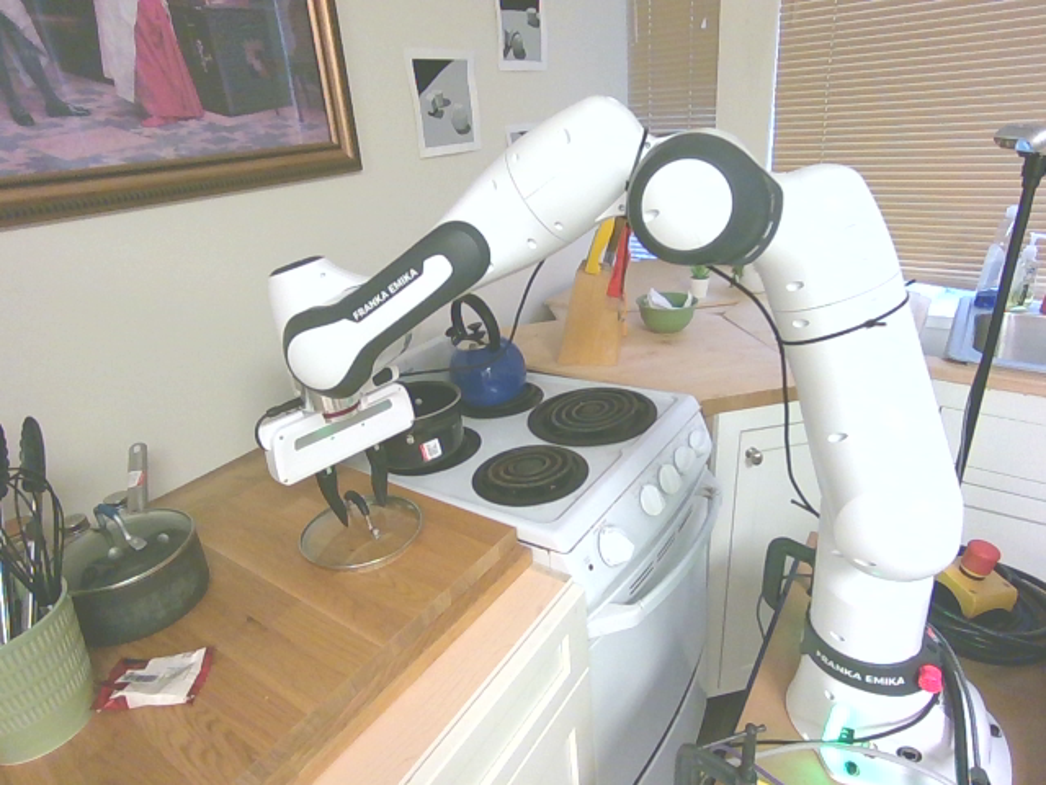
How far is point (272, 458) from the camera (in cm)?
78.6
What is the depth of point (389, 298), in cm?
62.8
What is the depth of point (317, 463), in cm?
82.3
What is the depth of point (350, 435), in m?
0.846
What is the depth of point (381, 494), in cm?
90.7
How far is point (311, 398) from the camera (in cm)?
79.1
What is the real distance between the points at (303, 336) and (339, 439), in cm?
21.4
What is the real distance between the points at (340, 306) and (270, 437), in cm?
22.9
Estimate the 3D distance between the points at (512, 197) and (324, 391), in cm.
27.5
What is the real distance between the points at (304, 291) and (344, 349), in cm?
13.7
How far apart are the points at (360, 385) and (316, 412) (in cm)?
16.0
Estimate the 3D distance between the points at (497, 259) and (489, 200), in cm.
5.4
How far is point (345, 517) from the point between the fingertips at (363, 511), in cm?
3.4
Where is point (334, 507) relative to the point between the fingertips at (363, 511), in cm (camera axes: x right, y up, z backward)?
-3.0, 1.1, 3.8
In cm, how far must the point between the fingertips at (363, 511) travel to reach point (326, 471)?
9.4
